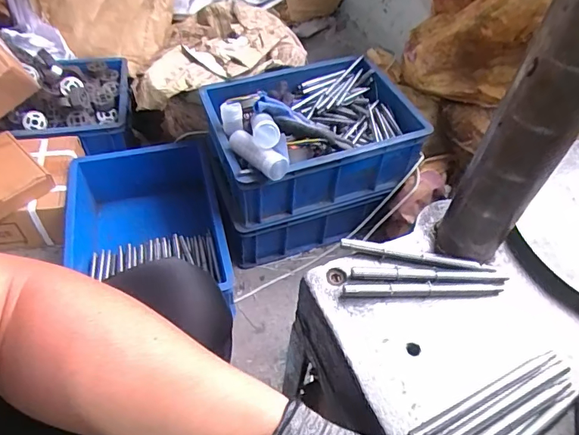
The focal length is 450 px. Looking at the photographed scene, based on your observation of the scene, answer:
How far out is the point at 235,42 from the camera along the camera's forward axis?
1003 mm

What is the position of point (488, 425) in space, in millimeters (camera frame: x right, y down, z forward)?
(166, 173, 384)

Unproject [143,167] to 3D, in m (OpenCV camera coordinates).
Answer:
(-0.344, -0.117, 1.043)

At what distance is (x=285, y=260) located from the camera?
102.5 cm

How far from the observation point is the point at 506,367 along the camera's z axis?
0.419 m

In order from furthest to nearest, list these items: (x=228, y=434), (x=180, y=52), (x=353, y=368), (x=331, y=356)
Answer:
(x=180, y=52) > (x=331, y=356) > (x=353, y=368) > (x=228, y=434)

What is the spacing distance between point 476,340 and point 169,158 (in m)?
0.790

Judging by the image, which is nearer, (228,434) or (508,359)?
(228,434)

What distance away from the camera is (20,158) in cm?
94.5

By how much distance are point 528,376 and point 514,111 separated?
23.4 cm

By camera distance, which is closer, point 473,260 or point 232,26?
point 473,260

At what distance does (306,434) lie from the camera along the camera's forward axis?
0.289 meters

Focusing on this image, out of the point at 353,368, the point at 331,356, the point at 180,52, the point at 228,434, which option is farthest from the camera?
the point at 180,52

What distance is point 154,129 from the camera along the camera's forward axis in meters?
1.203

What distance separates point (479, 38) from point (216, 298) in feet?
2.600

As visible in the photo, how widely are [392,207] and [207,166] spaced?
0.425 m

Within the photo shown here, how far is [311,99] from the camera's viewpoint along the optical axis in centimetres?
100.6

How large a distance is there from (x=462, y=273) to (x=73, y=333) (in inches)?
14.62

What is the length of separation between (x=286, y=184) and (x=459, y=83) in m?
0.493

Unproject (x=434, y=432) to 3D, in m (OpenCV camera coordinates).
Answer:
(0.119, 0.177, 0.379)

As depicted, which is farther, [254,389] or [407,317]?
[407,317]

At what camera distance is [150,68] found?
3.124ft

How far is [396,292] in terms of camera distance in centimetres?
46.0
